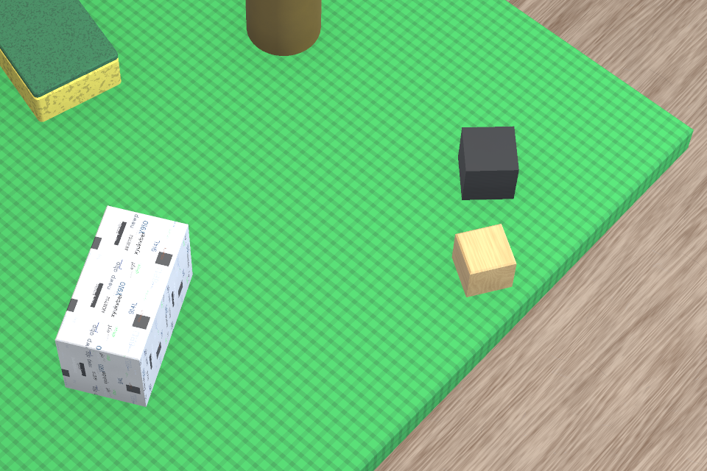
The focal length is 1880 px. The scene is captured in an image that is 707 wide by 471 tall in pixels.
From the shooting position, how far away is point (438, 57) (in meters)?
1.53

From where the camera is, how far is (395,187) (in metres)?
1.47

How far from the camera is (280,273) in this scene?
1421mm

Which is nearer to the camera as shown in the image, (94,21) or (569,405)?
(94,21)

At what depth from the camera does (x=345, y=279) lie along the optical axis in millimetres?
1420

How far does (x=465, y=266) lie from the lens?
4.564 ft

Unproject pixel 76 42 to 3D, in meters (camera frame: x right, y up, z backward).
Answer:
(-0.218, 0.152, -1.481)

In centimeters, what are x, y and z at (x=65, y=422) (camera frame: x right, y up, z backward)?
(-20.6, -13.4, -135.1)

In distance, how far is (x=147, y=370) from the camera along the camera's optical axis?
1.33m

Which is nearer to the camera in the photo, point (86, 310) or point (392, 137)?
point (86, 310)

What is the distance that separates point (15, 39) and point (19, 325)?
0.24m

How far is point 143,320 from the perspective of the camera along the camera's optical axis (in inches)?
51.69

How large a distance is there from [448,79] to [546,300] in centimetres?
81.6

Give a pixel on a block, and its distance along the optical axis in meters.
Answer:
(484, 260), 1.390 meters

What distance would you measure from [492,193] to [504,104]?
3.63 inches

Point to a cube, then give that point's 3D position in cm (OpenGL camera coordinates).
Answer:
(487,163), at (10.2, 5.5, -143.0)

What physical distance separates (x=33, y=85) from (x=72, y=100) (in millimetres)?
40

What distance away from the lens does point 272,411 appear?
4.461 feet

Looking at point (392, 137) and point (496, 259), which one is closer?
point (496, 259)
